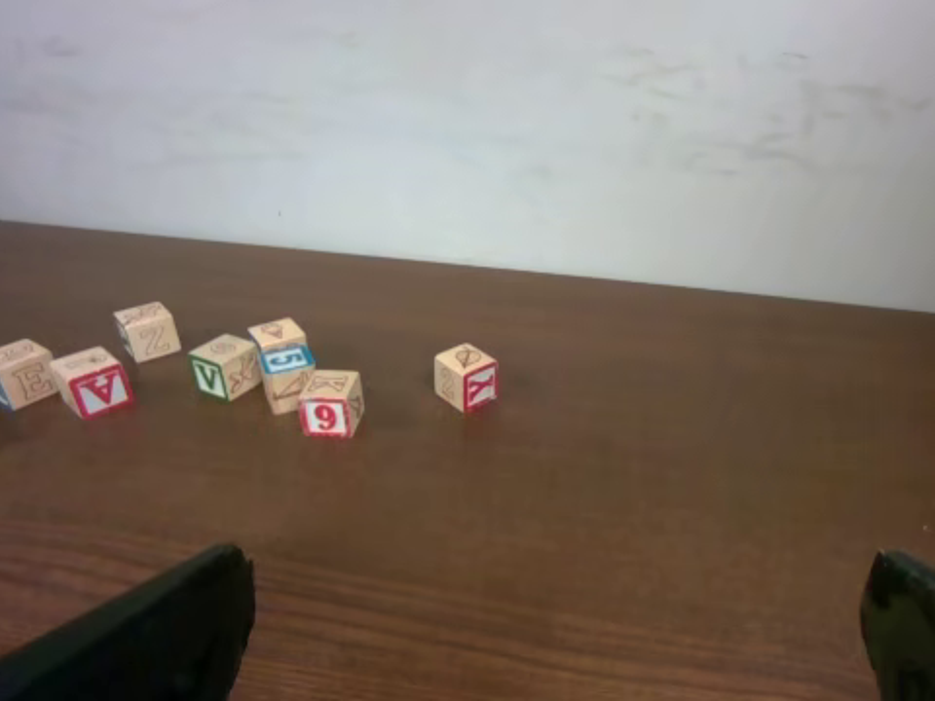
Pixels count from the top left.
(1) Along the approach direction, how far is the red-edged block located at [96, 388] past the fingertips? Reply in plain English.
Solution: Approximately 269 millimetres.
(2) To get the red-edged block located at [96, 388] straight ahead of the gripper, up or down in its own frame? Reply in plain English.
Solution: Move the gripper down.
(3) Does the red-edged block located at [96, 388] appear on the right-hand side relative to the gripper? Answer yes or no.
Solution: no
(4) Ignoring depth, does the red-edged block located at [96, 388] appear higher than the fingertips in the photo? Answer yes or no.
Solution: Yes.
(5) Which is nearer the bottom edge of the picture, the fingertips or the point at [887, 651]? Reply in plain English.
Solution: The point at [887, 651] is nearer the bottom of the picture than the fingertips.
